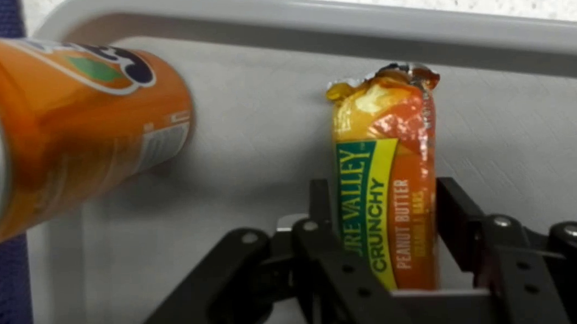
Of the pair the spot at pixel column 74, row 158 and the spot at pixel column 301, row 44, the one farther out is the spot at pixel column 301, row 44.
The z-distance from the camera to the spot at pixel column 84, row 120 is 11.6 centimetres.
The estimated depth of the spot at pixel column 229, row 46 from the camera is 18.3 centimetres.
